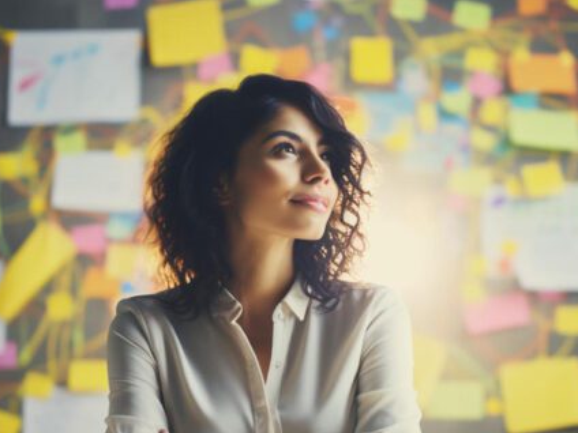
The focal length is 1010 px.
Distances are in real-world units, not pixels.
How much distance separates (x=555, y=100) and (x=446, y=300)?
66 cm

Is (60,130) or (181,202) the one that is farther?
(60,130)

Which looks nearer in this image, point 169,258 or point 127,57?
point 169,258

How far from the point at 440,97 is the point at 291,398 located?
1.45 m

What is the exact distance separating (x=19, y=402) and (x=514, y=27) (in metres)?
1.77

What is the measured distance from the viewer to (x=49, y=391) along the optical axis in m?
2.80

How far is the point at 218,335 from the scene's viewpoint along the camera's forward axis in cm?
176

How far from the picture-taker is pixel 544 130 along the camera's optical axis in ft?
9.46

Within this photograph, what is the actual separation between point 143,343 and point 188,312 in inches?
4.1

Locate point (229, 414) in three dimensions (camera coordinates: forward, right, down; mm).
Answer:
(1681, -100, 334)

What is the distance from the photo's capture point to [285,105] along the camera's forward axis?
1899mm

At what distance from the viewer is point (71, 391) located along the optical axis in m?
2.80

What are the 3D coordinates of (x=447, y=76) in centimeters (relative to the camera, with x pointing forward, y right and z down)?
(292, 46, -40)

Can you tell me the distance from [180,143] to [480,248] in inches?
45.4

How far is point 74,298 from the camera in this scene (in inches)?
112

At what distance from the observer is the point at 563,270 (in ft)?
9.24

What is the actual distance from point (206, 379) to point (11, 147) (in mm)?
1473

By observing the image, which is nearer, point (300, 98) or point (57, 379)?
point (300, 98)

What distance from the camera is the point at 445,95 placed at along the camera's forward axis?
115 inches

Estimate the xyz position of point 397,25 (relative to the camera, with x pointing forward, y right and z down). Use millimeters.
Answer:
(2956, 315, -555)

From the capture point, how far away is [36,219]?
2903 mm
